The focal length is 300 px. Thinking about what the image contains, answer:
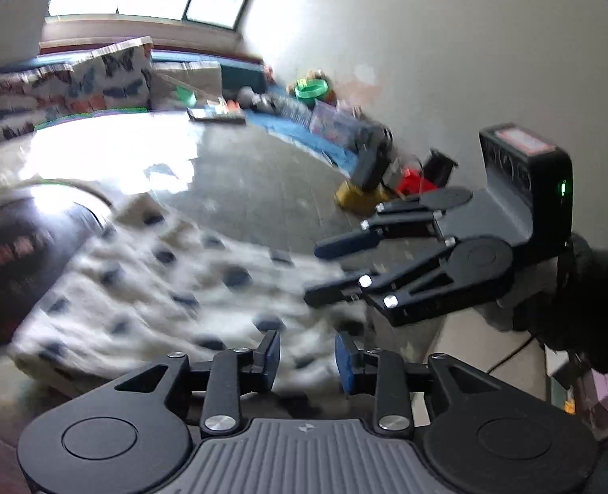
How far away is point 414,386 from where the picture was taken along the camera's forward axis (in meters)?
0.09

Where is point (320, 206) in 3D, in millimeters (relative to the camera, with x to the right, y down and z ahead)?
(23, -58, 425)

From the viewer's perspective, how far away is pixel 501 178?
0.17m

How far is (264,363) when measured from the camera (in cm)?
10.0

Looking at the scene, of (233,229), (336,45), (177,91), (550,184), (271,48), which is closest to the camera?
(550,184)

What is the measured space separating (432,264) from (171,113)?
650mm

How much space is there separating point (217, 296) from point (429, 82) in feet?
6.64

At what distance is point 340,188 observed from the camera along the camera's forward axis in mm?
464

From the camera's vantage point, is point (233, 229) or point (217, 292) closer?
point (217, 292)

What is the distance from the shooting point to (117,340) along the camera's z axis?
0.439 ft

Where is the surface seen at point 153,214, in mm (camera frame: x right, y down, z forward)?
(-136, -31, 245)

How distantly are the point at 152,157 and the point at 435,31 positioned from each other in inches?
79.29

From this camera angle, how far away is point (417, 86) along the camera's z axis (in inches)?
66.35

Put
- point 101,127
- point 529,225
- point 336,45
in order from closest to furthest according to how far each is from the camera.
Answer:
point 529,225 < point 101,127 < point 336,45

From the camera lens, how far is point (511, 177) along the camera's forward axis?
0.16m

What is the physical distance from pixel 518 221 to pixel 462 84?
1892 millimetres

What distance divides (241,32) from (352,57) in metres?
1.34

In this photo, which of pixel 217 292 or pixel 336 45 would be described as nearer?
pixel 217 292

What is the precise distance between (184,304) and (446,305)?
0.539ft

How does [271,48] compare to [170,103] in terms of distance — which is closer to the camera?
[170,103]

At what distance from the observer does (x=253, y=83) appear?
2160mm

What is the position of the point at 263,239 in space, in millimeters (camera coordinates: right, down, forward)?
(-41, -8, 306)

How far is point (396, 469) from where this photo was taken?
4.3cm
